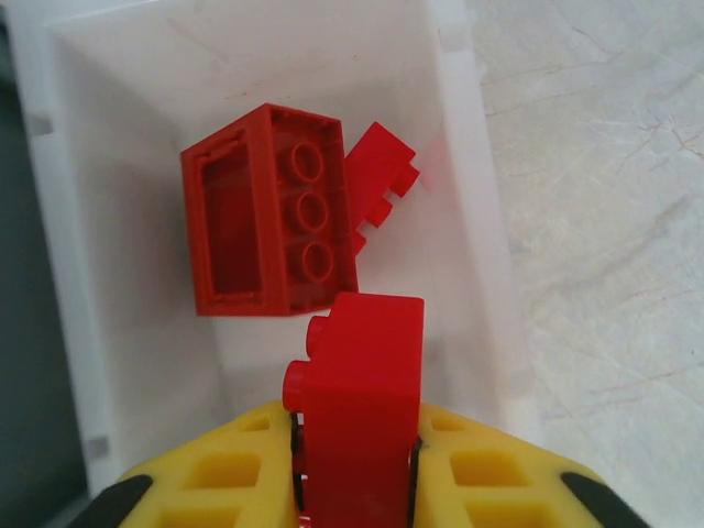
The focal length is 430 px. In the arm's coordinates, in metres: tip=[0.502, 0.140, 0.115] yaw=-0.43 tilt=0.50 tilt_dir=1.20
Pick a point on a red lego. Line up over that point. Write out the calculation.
Red lego: pixel (360, 376)
Where the gripper would land: (353, 428)
Offset right in the image: about 0.002 m
Offset up in the image: about 0.015 m
Image right, in the arm's axes = (cos(yaw), sin(yaw)) = (cos(-0.43), sin(-0.43)) = (0.909, -0.417)
Image up, in the arm's axes = (-sin(yaw), cos(yaw)) = (0.417, 0.909)
Move = offset right * image right + offset up * image up = 0.002 * (0.909, -0.417) + 0.015 * (0.417, 0.909) = (0.008, 0.013) m
New position = tip + move = (0.502, 0.140) + (0.008, 0.013) = (0.510, 0.153) m
Distance to move = sqrt(0.008^2 + 0.013^2) = 0.015 m
Lined up to begin with (within 0.02 m)? 0.015 < 0.02, so yes
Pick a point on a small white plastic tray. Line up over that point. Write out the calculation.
Small white plastic tray: pixel (128, 81)
Where the gripper would land: (353, 428)
Offset right in the image: about -0.075 m
Offset up in the image: about 0.098 m
Image right, in the arm's axes = (cos(yaw), sin(yaw)) = (cos(-0.43), sin(-0.43)) = (0.909, -0.417)
Image up, in the arm's axes = (-sin(yaw), cos(yaw)) = (0.417, 0.909)
Move = offset right * image right + offset up * image up = -0.075 * (0.909, -0.417) + 0.098 * (0.417, 0.909) = (-0.027, 0.120) m
New position = tip + move = (0.502, 0.140) + (-0.027, 0.120) = (0.475, 0.260) m
Distance to move = sqrt((-0.027)^2 + 0.120^2) = 0.123 m
Lined up to begin with (within 0.02 m)? 0.123 >= 0.02, so no
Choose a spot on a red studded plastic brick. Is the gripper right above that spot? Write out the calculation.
Red studded plastic brick: pixel (270, 231)
Where the gripper would land: (353, 428)
Offset right in the image: about -0.025 m
Offset up in the image: about 0.047 m
Image right, in the arm's axes = (cos(yaw), sin(yaw)) = (cos(-0.43), sin(-0.43)) = (0.909, -0.417)
Image up, in the arm's axes = (-sin(yaw), cos(yaw)) = (0.417, 0.909)
Move = offset right * image right + offset up * image up = -0.025 * (0.909, -0.417) + 0.047 * (0.417, 0.909) = (-0.003, 0.053) m
New position = tip + move = (0.502, 0.140) + (-0.003, 0.053) = (0.499, 0.193) m
Distance to move = sqrt((-0.003)^2 + 0.053^2) = 0.053 m
Lined up (within 0.02 m)? 0.053 >= 0.02, so no
